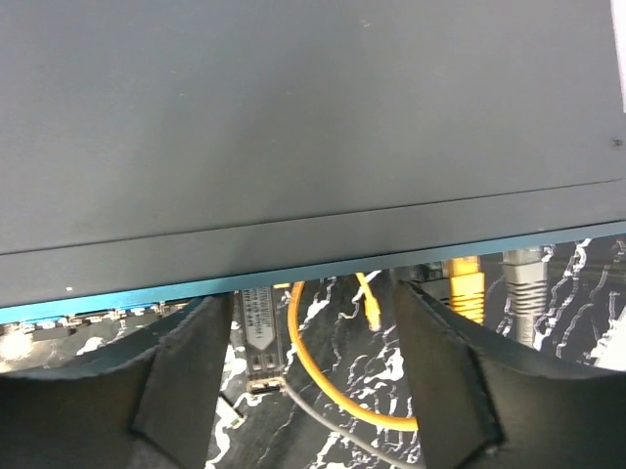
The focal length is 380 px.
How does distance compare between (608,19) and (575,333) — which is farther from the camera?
(575,333)

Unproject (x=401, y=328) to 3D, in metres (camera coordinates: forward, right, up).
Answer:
(0.132, 0.029, -0.031)

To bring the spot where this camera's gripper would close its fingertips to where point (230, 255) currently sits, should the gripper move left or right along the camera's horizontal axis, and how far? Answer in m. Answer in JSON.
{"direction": "left", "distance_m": 0.026}

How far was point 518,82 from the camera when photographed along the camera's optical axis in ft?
0.459

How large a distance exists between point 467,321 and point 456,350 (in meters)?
0.019

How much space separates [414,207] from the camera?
0.133 meters

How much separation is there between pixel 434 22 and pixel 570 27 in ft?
0.180

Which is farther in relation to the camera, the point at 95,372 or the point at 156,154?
the point at 156,154

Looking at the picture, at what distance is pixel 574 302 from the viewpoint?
20.75 inches

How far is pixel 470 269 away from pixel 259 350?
87 millimetres

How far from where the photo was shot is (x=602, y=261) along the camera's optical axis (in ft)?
1.759

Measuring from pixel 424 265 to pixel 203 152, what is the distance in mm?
90

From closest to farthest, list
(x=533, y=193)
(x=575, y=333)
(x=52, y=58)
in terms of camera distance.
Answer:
(x=52, y=58)
(x=533, y=193)
(x=575, y=333)

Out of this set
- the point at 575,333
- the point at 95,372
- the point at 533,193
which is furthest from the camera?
the point at 575,333

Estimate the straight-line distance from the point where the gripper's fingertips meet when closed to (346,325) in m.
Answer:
0.328

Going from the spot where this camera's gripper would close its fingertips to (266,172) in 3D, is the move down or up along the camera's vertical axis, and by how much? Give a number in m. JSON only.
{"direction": "up", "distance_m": 0.041}

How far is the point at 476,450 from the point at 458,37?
131 millimetres

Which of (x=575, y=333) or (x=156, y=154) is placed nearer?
(x=156, y=154)

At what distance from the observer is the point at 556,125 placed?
142 mm

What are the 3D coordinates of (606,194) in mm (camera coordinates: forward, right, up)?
(146, 112, 17)

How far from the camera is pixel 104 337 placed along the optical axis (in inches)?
16.18

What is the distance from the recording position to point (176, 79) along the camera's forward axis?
0.121 metres

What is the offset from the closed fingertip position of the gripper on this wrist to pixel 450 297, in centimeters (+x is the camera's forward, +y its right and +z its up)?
(0.0, 5.4, -0.4)

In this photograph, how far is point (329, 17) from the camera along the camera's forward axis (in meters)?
0.129

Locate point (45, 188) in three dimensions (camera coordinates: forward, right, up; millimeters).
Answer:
(115, -82, 15)

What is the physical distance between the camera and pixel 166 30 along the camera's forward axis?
0.121 meters

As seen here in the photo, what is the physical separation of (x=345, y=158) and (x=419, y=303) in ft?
0.174
